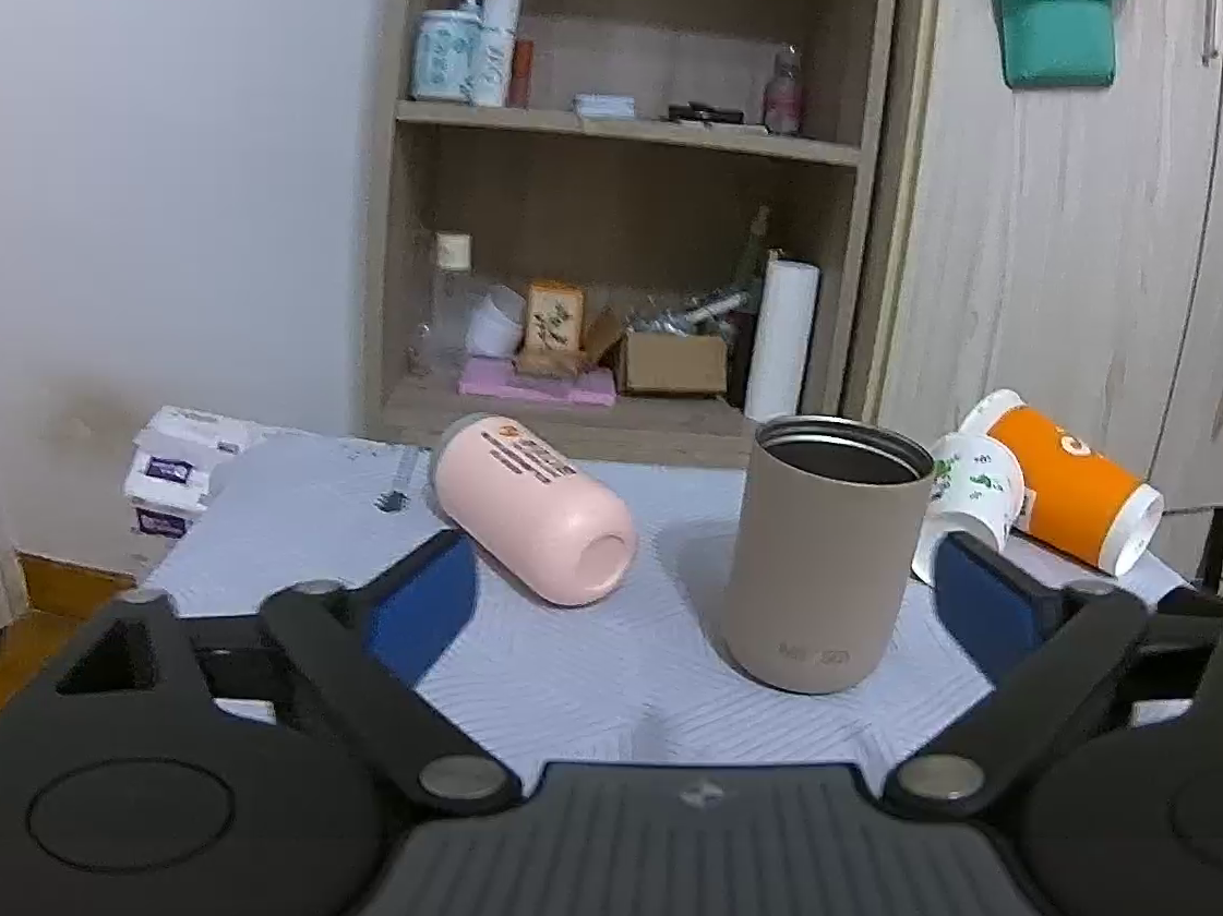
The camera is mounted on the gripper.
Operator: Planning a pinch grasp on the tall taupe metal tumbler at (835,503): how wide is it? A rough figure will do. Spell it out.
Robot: seven centimetres
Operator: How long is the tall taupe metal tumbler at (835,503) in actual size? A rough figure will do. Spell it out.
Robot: twelve centimetres
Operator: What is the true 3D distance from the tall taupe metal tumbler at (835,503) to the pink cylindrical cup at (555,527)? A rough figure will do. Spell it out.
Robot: thirteen centimetres
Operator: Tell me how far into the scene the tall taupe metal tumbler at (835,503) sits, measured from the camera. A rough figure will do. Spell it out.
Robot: thirty centimetres
